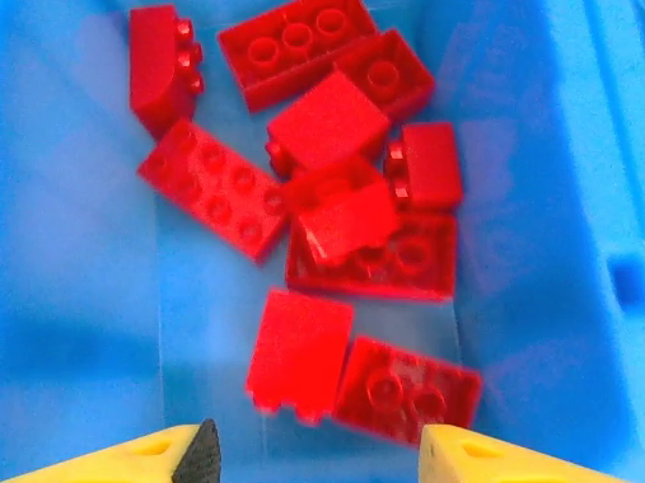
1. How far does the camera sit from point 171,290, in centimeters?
About 21.3cm
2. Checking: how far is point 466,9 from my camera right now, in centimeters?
About 16.8cm
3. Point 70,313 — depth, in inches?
About 5.6in
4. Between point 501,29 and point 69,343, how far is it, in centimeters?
About 15.0cm
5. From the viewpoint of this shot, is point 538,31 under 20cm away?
Yes
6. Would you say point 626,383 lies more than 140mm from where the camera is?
No
